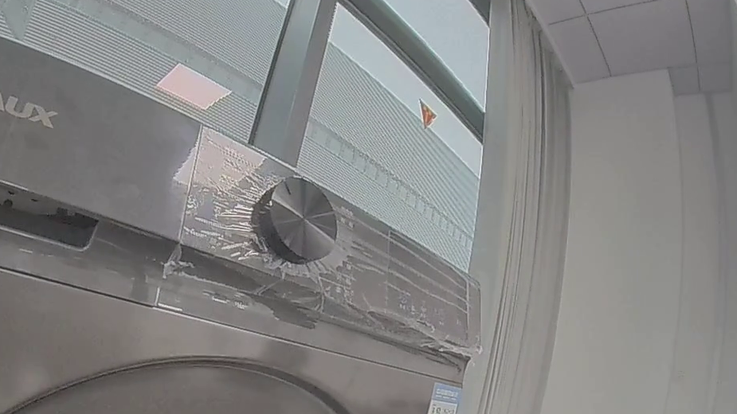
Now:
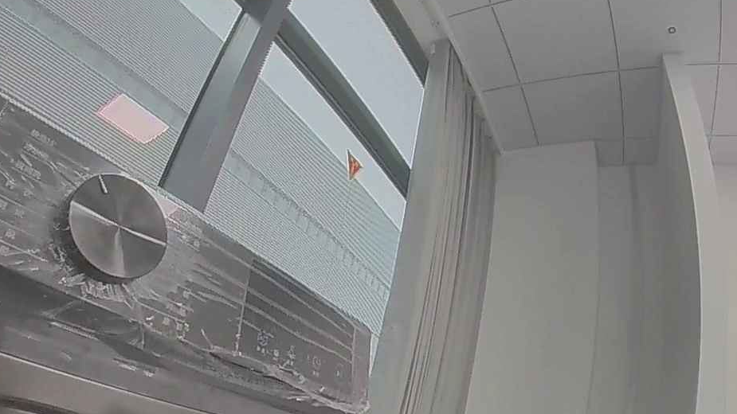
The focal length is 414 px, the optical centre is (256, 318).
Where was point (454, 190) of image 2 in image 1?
[530, 131]
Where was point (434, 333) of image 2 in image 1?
[519, 277]
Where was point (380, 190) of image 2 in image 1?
[455, 137]
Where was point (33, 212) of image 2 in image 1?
[241, 213]
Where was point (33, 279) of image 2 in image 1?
[247, 267]
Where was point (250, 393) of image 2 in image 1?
[395, 343]
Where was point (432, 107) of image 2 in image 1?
[499, 46]
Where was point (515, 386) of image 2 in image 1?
[601, 328]
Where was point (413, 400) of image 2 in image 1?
[502, 345]
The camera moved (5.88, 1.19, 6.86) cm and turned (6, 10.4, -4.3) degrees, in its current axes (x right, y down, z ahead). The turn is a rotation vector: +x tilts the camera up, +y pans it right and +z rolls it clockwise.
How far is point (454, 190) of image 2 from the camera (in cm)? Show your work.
Match in image 1: (530, 131)
Lens distortion: too large to triangulate
Estimated depth ≈ 192.8 cm
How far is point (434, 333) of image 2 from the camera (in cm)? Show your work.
Match in image 1: (519, 277)
Lens distortion: too large to triangulate
Estimated depth ≈ 180.8 cm
